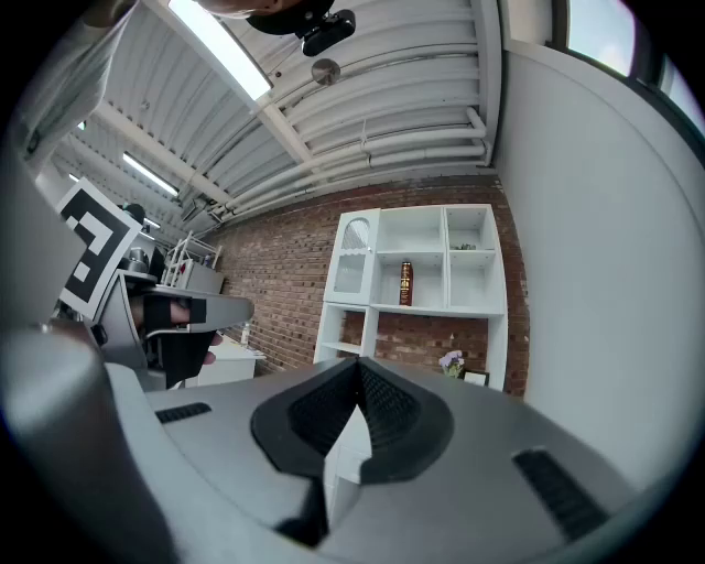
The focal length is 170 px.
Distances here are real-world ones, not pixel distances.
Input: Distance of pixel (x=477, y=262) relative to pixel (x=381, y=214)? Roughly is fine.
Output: approx. 2 feet
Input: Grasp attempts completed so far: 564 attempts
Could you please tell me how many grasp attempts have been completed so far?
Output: 564 attempts
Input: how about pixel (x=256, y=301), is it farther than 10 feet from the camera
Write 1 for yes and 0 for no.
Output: 0
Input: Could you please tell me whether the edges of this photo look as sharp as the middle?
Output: No, parts of the edges, especially at the lower left, look blurrier than the middle.
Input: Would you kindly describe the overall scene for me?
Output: This is a wide, fisheye view of an indoor room with a brick wall, a plain white wall and a ribbed white ceiling with long lights. A white shelving unit stands against the bricks, and a dark gripper is in the foreground. At the left, a hand and a black-and-white square marker can be seen.
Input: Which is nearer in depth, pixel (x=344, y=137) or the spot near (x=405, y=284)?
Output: the spot near (x=405, y=284)
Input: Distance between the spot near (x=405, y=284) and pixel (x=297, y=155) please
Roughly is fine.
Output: approx. 6 feet
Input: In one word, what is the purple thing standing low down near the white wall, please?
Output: Flowers
